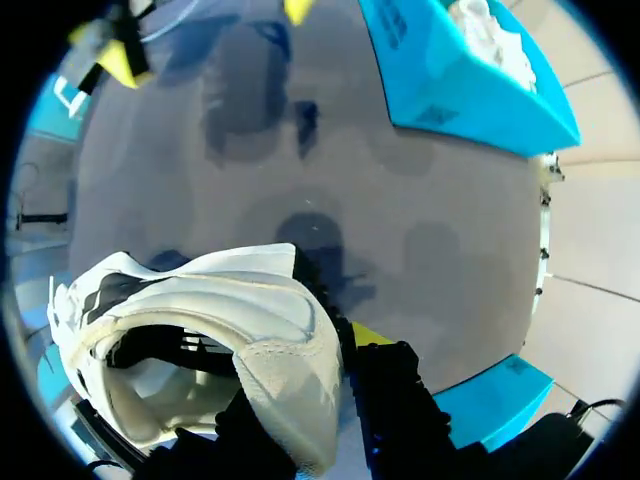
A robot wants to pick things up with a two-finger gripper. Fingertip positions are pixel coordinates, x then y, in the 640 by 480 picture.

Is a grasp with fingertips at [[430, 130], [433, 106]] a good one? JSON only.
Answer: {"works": true}

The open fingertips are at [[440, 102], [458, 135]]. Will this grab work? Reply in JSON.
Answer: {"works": true}

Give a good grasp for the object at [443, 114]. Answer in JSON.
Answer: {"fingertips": [[434, 101], [452, 141]]}

